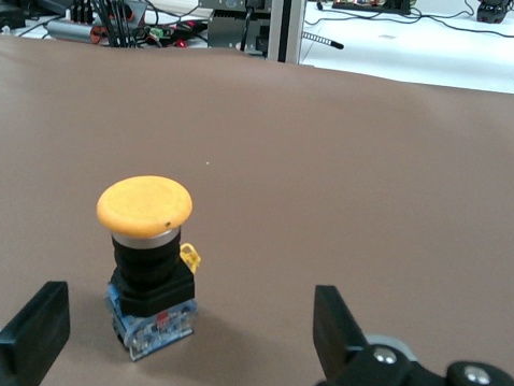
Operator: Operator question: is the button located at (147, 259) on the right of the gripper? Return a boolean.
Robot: False
